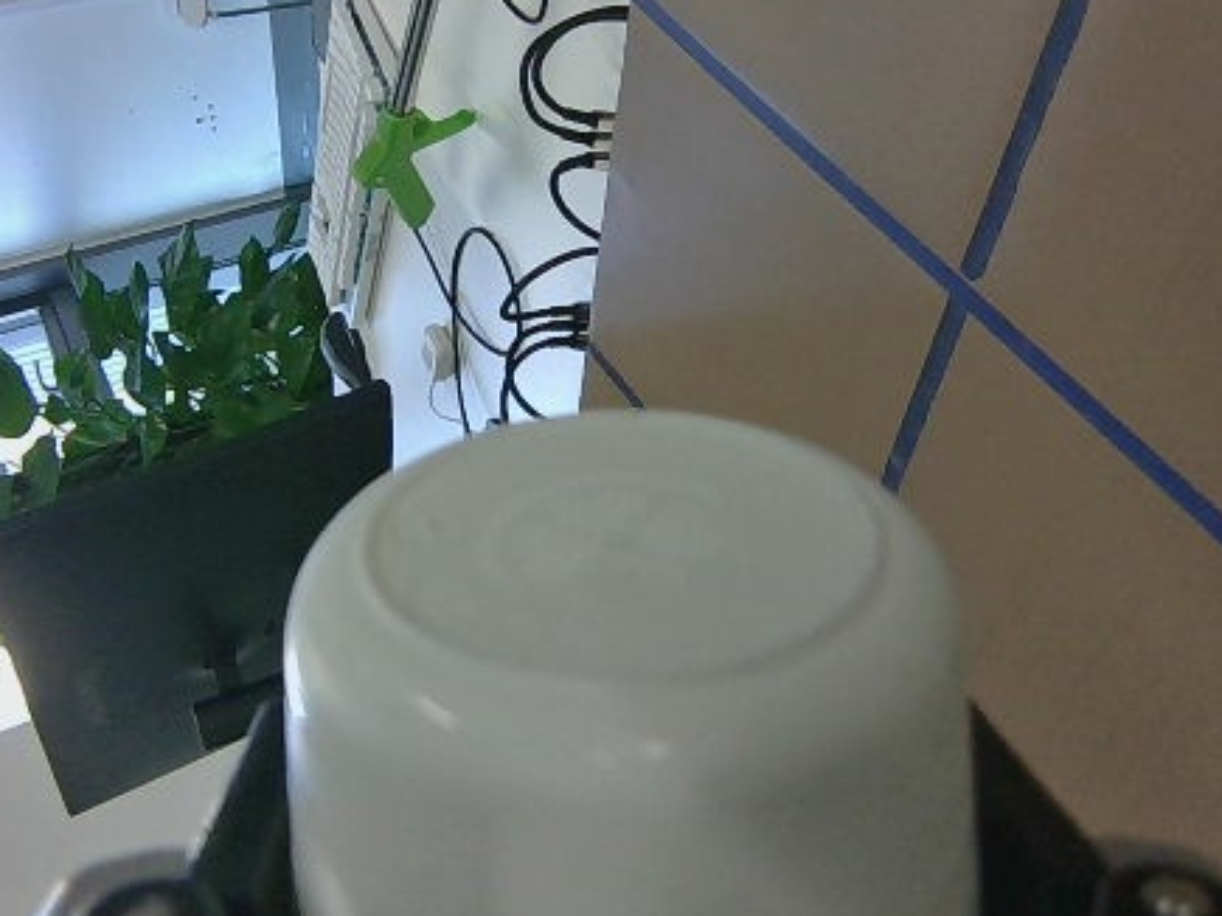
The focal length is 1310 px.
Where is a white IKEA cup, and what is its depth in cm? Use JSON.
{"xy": [627, 698], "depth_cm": 9.6}
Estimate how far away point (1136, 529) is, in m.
0.45
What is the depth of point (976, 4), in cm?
44.5
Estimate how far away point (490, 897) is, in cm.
9.6
